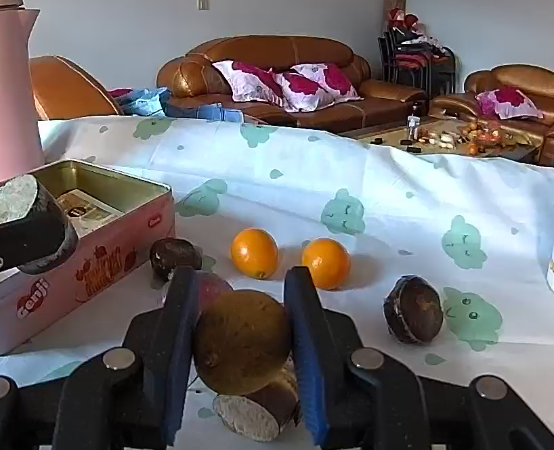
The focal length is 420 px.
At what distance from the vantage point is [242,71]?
2501mm

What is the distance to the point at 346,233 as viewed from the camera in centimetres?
37.9

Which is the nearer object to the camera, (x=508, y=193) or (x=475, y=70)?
(x=508, y=193)

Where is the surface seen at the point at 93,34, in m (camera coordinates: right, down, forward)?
(-1.165, -1.199, 2.257)

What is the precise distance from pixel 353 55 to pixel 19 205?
12.703ft

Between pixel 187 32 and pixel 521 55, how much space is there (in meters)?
3.153

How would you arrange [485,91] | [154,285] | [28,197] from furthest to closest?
1. [485,91]
2. [154,285]
3. [28,197]

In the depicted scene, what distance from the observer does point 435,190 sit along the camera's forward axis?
0.395 meters

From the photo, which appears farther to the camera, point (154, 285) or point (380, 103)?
point (380, 103)

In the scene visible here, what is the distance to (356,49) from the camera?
3974mm

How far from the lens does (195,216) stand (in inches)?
15.73

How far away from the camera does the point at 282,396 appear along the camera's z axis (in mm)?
180

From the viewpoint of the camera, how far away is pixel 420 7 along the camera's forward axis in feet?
12.836

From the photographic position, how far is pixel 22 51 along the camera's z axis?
14.73 inches

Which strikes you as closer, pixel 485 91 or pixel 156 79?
pixel 156 79

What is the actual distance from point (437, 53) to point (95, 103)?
353.9 centimetres

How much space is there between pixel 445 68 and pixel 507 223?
4.014 metres

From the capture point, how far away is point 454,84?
3909 millimetres

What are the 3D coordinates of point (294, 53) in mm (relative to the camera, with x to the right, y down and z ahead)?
(161, -1362, 3118)

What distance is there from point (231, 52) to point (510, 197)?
2.698 metres

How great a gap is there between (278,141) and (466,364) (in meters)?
0.310

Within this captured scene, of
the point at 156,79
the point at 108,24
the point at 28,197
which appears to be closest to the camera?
the point at 28,197

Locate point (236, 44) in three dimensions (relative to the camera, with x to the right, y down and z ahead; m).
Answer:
(-0.279, -1.301, 2.796)
